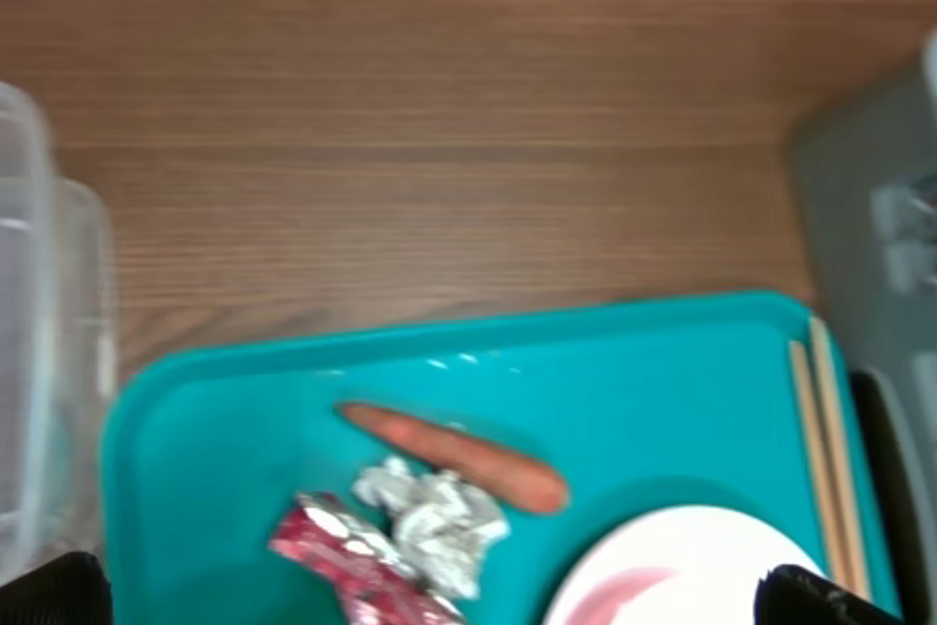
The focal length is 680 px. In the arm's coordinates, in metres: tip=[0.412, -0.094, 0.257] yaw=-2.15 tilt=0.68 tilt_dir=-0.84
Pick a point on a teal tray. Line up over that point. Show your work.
Teal tray: pixel (638, 391)
Spot straight below the gripper: (331, 519)
Offset right in the picture ≈ 0.175 m
Offset up in the picture ≈ 0.070 m
Picture right, in the arm's axes = (cos(yaw), sin(yaw)) = (cos(-2.15), sin(-2.15)) = (-0.547, -0.837)
Picture up, in the arm's axes = (-sin(yaw), cos(yaw)) = (0.837, -0.547)
Move = offset right × picture right + offset up × picture up = 0.175 × (-0.547, -0.837) + 0.070 × (0.837, -0.547) = (-0.037, -0.185) m
Target = tip + move = (0.412, -0.094) + (-0.037, -0.185) = (0.375, -0.279) m
Distance to move = √((-0.037)² + (-0.185)²) = 0.189 m
Lined up to begin with (within 0.02 m)? 0.189 ≥ 0.02, so no
